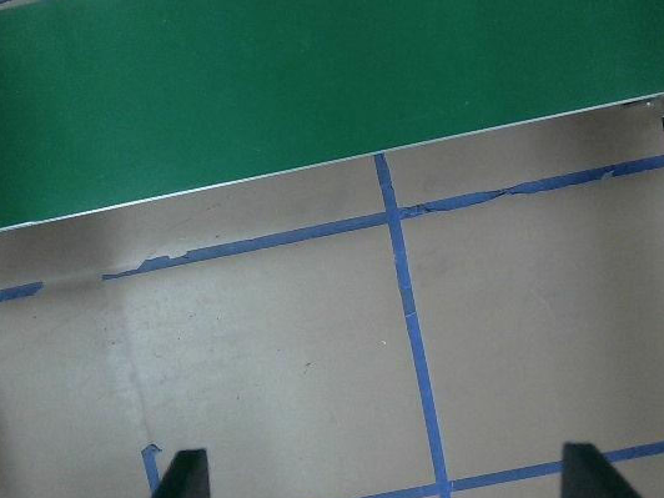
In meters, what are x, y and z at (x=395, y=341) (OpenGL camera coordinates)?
(0.054, -0.079, -0.494)

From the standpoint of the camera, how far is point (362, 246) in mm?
487

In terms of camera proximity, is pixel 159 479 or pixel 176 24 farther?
pixel 159 479

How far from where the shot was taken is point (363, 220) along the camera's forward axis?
0.485m

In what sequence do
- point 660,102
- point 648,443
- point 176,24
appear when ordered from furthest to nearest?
point 648,443 > point 660,102 > point 176,24

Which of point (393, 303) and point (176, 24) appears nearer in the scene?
point (176, 24)

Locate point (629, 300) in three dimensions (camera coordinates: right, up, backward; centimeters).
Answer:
(25.2, -4.3, -48.4)

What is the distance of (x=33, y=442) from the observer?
512mm

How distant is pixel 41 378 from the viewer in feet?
1.661

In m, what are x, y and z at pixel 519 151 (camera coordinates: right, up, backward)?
(0.155, 0.081, -0.475)

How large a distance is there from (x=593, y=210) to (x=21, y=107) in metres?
0.448

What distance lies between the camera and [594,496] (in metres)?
0.125

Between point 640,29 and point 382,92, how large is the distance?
0.182 meters

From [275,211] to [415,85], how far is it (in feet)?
0.521

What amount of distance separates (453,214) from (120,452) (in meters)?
0.357

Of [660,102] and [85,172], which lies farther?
[660,102]

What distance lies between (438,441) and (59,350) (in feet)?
1.111

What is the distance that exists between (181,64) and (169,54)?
0.011 meters

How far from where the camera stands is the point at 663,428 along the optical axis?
1.621 feet

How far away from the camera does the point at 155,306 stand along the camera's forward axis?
497mm

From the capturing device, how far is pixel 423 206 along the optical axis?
0.482 m

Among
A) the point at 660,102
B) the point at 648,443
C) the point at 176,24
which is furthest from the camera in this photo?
the point at 648,443

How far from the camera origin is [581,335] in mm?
488
